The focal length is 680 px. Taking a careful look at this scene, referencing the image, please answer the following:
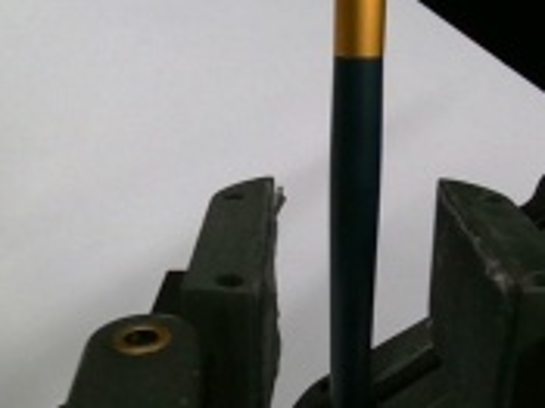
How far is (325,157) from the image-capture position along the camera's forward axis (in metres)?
0.366

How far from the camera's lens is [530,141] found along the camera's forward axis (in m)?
0.435

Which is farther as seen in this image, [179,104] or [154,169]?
[179,104]

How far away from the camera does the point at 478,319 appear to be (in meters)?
0.084

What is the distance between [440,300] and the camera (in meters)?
0.104

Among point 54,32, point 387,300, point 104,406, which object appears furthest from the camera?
point 54,32

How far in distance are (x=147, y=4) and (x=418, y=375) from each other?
0.342m

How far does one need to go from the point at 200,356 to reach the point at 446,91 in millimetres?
398

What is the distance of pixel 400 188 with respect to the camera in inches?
14.44

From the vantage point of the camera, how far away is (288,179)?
34.7cm

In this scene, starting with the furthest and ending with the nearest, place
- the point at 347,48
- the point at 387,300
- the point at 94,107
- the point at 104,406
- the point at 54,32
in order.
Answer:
the point at 54,32 > the point at 94,107 > the point at 387,300 > the point at 347,48 > the point at 104,406

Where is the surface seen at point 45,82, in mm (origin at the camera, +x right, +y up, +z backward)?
(-112, 60, -344)

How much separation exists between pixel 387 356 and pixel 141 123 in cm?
24.5

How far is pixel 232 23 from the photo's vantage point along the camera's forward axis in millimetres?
426

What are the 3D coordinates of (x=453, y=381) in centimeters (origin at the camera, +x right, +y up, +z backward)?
(3.0, -2.9, -10.9)

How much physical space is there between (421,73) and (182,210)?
217mm

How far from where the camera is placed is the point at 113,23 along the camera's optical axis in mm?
392

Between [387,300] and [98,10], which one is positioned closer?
[387,300]

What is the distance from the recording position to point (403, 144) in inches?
15.47

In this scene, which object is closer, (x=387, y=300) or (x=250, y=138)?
(x=387, y=300)

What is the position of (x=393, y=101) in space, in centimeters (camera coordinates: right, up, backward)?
(7.6, 6.4, -42.1)

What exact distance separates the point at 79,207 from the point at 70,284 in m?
0.041
